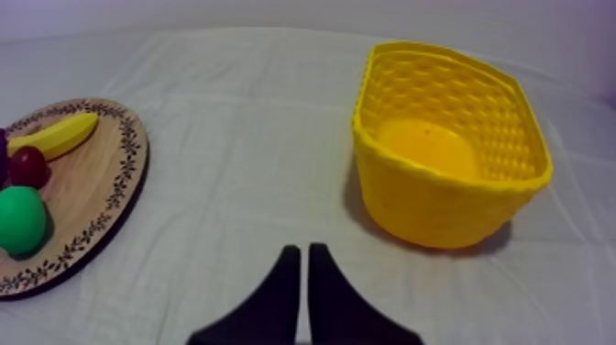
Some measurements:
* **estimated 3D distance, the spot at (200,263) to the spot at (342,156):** 18.9 centimetres
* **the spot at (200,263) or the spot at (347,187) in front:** The spot at (200,263)
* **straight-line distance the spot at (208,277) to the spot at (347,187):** 16.2 centimetres
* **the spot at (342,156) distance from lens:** 38.7 centimetres
